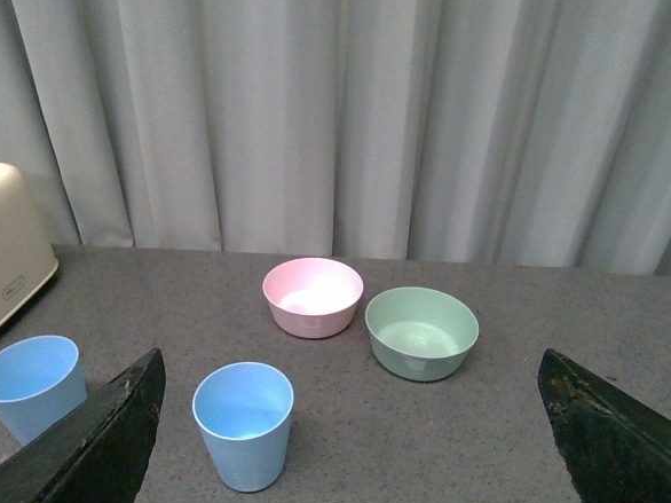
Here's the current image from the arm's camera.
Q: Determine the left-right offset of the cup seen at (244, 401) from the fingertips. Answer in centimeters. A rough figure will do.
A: left by 6 centimeters
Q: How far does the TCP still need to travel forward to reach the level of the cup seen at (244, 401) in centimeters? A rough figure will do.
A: approximately 21 centimeters
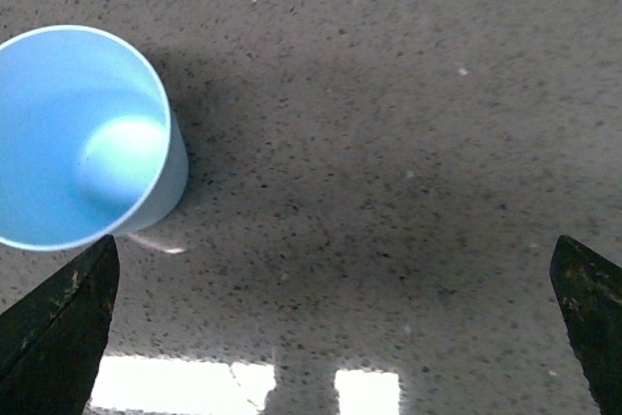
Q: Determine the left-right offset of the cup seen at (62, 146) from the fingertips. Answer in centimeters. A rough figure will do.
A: left by 11 centimeters
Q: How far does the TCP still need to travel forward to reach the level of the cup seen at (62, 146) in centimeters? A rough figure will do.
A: approximately 12 centimeters
